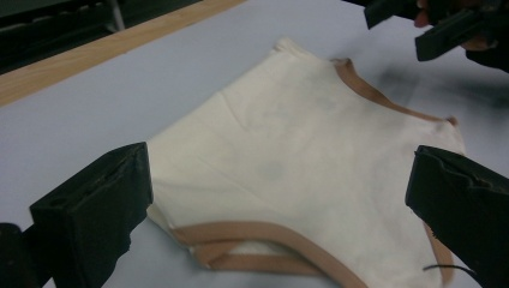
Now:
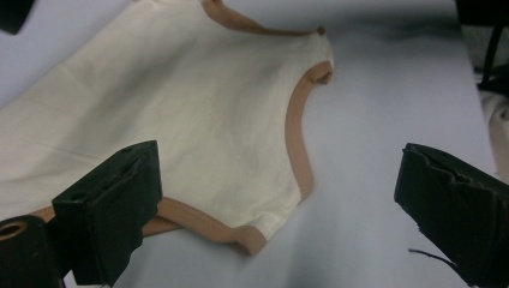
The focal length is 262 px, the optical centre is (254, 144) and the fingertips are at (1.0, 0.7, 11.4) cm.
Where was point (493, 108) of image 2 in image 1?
out of view
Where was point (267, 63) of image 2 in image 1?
[401, 138]
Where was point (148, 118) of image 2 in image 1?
[291, 162]
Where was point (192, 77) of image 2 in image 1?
[329, 133]
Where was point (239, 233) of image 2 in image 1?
out of view
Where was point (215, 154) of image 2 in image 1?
[357, 215]
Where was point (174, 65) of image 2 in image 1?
[311, 117]
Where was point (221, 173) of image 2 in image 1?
[364, 235]
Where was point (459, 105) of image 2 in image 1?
out of view
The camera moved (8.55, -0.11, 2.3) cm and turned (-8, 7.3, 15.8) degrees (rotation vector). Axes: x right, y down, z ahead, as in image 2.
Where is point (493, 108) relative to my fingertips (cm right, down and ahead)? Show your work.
In image 1: out of view, so can't triangulate
Estimated depth: about 23.4 cm
Right of the camera: about 21.7 cm
Down from the camera: about -3.2 cm
From the fingertips = (right, down, depth) - fingertips = (21.7, -3.2, 23.4) - (1.0, 0.7, 11.4) = (20.7, -3.9, 12.0) cm
Between the fingers? no
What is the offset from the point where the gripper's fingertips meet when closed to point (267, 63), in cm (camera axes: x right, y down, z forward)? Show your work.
In image 1: (401, 138)
Lens distortion: small
With the camera's turn undone = (401, 138) rotated by (8, -7.3, -15.8) degrees = (351, 69)
Shift in x = 351 - 267 = 84 px
Pixels from centre = 351 - 254 = 97 px
Depth = (focal length * move right - pixels from centre * move ahead) / shift = (262 * 8.55 - 97 * 2.3) / 84 = (2240.1 - 223.1) / 84 = 2017 / 84 = 24.0 cm
Right of the camera = (x - centre x) * depth / focal length = (267 - 254) * 24.0 / 262 = 1.2 cm
Down from the camera = (y - centre y) * depth / focal length = (63 - 144) * 24.0 / 262 = -7.4 cm
From the fingertips = (right, down, depth) - fingertips = (1.2, -7.4, 24.0) - (1.0, 0.7, 11.4) = (0.2, -8.1, 12.6) cm
Between the fingers? no
